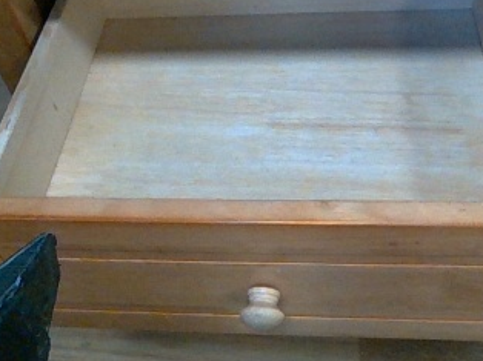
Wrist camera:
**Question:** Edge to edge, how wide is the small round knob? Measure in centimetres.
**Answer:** 2.2 centimeters.

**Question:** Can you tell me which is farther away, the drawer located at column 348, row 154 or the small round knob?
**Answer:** The drawer.

